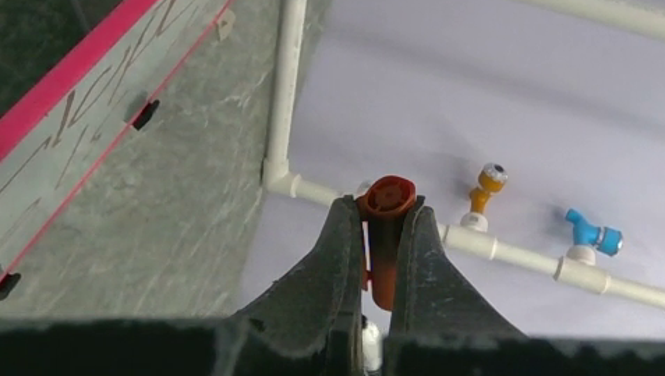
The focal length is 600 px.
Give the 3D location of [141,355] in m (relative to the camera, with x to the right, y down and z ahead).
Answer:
(-0.010, 0.009, 0.036)

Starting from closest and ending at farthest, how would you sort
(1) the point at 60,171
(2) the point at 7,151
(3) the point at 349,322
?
(3) the point at 349,322, (2) the point at 7,151, (1) the point at 60,171

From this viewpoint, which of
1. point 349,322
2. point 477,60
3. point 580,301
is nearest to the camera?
point 349,322

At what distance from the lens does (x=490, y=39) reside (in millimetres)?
902

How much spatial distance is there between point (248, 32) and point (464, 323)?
630mm

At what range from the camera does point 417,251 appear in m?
0.105

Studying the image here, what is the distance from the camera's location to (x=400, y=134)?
3.010 feet

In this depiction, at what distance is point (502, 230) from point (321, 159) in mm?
295

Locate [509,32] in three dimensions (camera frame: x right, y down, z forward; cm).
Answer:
(27.7, -24.2, 89.7)

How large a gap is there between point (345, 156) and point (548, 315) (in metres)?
0.382

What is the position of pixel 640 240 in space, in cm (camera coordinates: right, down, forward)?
(46.1, 8.0, 85.3)

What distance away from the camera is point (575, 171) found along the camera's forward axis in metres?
0.869

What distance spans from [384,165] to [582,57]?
1.141 ft

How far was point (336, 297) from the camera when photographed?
87mm

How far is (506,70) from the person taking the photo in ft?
2.935

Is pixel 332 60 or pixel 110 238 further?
pixel 332 60

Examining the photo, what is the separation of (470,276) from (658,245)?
28.8 cm

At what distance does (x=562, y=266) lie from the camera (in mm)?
753

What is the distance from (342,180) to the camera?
3.042ft

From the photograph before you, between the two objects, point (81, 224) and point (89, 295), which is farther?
point (89, 295)

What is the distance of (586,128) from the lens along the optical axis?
868mm

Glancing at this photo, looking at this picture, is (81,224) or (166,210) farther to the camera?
(166,210)

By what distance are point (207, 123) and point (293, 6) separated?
0.609ft
